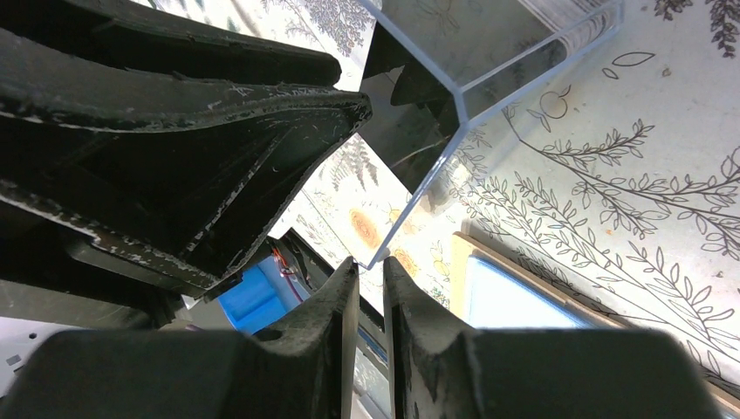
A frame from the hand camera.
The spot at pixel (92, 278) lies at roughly 10 centimetres from the camera.
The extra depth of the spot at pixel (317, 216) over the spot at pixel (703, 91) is 27 centimetres.
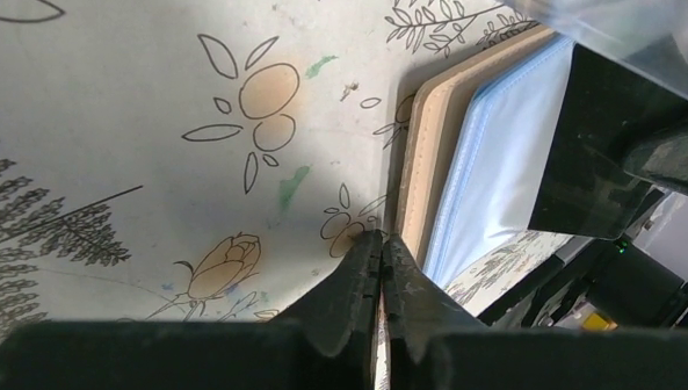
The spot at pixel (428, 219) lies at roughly 15 centimetres from the camera.
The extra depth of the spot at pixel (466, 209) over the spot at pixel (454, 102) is 3 centimetres.
